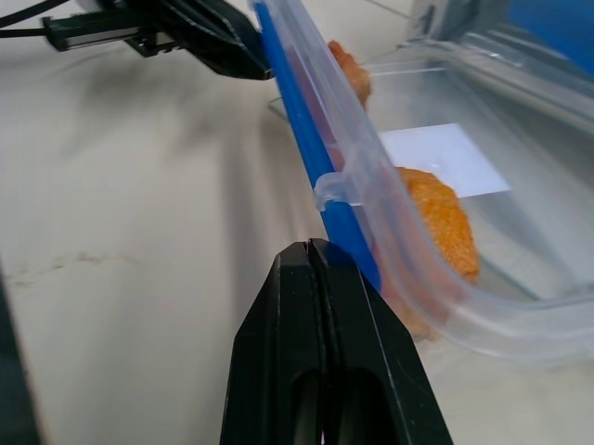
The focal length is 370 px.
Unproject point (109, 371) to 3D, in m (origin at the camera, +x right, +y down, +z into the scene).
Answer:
(-0.070, 0.057, 0.138)

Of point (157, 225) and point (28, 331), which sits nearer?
point (28, 331)

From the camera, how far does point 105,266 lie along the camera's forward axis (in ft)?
0.555

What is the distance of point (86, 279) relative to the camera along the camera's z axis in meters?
0.165

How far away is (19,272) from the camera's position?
0.165m

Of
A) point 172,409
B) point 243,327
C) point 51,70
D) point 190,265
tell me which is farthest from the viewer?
point 51,70

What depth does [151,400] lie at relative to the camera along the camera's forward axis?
0.132m

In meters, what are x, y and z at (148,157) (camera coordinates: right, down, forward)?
(-0.085, -0.038, 0.217)

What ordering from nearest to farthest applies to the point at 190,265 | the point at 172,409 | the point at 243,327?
1. the point at 243,327
2. the point at 172,409
3. the point at 190,265

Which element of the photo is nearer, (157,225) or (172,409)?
(172,409)

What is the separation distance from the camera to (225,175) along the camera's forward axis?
20.8 cm

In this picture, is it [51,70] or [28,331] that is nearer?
[28,331]

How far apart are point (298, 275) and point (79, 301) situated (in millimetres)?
128

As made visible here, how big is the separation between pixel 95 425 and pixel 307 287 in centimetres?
10.8

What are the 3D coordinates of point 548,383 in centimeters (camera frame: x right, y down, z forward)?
(9.5, 6.0, 13.4)

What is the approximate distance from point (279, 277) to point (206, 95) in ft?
0.723

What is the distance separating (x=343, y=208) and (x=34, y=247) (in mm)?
159

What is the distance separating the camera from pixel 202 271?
169mm

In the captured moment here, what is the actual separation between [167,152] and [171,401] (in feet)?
0.467

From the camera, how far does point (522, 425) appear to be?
126 millimetres

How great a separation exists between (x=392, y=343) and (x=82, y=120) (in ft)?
0.823

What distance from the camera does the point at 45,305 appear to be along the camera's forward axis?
6.12 inches

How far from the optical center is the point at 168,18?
18.1 centimetres
